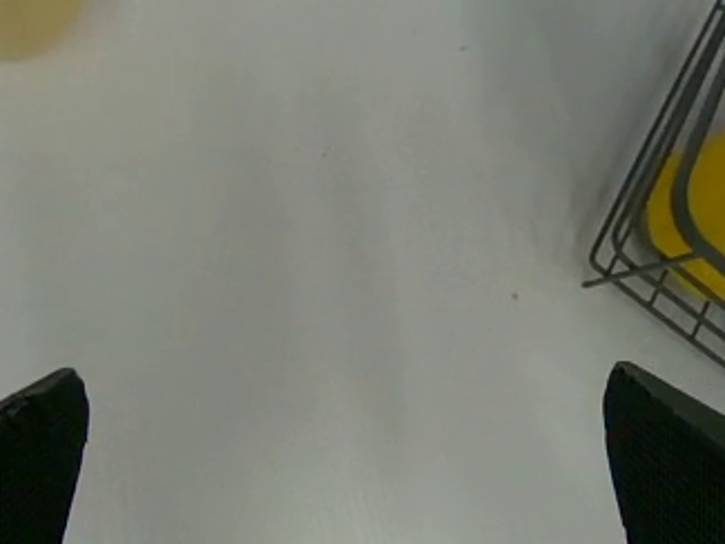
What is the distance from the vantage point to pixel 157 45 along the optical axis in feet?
1.367

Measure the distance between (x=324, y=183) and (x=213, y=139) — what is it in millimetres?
58

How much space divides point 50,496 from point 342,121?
0.331 metres

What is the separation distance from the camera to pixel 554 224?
470 mm

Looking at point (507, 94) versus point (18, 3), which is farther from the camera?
point (507, 94)

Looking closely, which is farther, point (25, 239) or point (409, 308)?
point (409, 308)

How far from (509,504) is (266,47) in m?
0.256

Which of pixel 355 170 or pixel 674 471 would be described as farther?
pixel 355 170

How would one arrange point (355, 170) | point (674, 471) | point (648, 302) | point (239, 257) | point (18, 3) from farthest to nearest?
1. point (648, 302)
2. point (355, 170)
3. point (239, 257)
4. point (18, 3)
5. point (674, 471)

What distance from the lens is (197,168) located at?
410mm

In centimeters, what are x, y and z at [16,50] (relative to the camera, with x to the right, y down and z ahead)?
(-15.1, -9.7, 37.8)

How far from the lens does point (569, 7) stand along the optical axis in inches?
19.86

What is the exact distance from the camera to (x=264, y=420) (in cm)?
39.7

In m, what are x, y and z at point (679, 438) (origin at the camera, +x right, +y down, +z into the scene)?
(0.041, 0.022, 0.114)

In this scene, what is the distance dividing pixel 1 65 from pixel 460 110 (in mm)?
228

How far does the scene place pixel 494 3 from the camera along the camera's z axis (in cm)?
48.8

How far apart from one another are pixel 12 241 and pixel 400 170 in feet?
0.620

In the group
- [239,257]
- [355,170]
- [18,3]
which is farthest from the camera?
[355,170]

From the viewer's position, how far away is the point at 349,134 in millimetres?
440

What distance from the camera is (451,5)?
1.567ft

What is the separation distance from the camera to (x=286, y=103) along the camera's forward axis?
1.419ft

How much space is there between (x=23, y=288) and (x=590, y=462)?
287 millimetres

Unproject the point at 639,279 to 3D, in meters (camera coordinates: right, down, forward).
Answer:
(0.151, 0.004, 0.479)
